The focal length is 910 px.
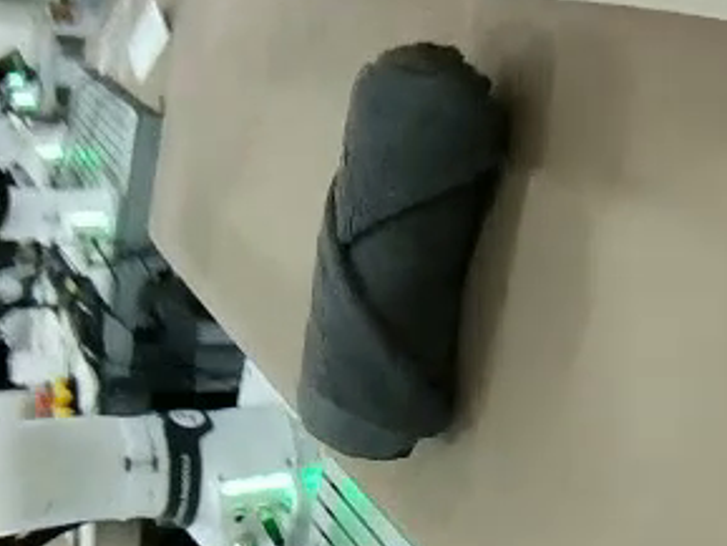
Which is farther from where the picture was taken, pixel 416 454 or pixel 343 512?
pixel 343 512

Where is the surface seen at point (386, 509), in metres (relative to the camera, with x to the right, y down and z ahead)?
(0.012, 0.142, 0.538)

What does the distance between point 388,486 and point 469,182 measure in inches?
7.95

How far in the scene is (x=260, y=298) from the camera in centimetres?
73.7

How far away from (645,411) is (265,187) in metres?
0.45

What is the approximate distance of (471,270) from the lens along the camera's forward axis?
0.47 metres

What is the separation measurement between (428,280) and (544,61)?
122mm

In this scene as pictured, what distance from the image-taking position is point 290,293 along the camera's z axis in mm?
680

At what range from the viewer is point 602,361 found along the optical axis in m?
0.38

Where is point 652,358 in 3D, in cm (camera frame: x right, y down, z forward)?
(11.7, 3.4, 35.6)

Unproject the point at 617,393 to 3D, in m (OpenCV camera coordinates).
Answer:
(0.107, 0.051, 0.374)

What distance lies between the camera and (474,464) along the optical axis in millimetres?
463

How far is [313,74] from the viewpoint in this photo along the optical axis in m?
0.68

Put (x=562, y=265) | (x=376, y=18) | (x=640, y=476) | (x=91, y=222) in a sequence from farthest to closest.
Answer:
(x=91, y=222) → (x=376, y=18) → (x=562, y=265) → (x=640, y=476)

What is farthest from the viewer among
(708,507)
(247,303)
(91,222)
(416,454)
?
(91,222)

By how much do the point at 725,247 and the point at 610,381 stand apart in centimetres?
8.3

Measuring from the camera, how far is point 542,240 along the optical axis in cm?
42.6

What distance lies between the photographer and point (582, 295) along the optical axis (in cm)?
39.9

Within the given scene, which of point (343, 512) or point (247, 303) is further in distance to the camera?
point (343, 512)

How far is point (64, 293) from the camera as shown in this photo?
2323 millimetres

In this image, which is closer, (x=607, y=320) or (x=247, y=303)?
(x=607, y=320)

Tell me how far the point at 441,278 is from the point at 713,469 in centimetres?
17.3

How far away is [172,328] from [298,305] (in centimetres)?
161.4
